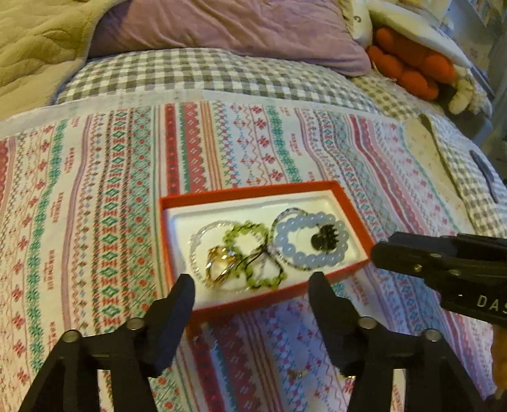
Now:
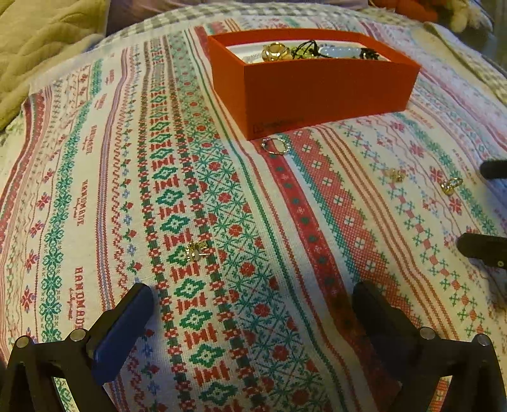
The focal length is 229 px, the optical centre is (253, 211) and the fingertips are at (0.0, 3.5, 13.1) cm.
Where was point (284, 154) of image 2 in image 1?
[210, 349]
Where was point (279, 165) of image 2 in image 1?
[204, 361]
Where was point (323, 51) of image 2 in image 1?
[277, 240]
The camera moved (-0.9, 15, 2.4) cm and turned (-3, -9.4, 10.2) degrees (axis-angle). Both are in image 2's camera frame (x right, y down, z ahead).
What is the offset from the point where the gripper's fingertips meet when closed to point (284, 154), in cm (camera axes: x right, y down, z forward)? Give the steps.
In image 1: (210, 349)
Lens distortion: too large to triangulate
Estimated depth ≈ 15.1 cm
Right of the camera ≈ 2.1 cm
Down from the camera ≈ -3.9 cm
From the fingertips = (right, down, depth) - fingertips = (2.1, -3.9, 15.1) - (0.0, 3.5, 13.1) = (2.1, -7.4, 2.0) cm
If I closed now, would that point be between the fingertips? no
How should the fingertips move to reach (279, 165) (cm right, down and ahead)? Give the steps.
In image 1: (204, 361)
Lens distortion: too large to triangulate
Estimated depth ≈ 14.5 cm
Right of the camera = (x - centre x) · depth / focal length = (279 - 253) · 14.5 / 229 = 1.6 cm
Down from the camera = (y - centre y) · depth / focal length = (165 - 211) · 14.5 / 229 = -2.9 cm
From the fingertips = (right, down, depth) - fingertips = (1.6, -2.9, 14.5) - (0.0, 3.5, 13.1) = (1.6, -6.4, 1.4) cm
If I closed now, would that point be between the fingertips? no
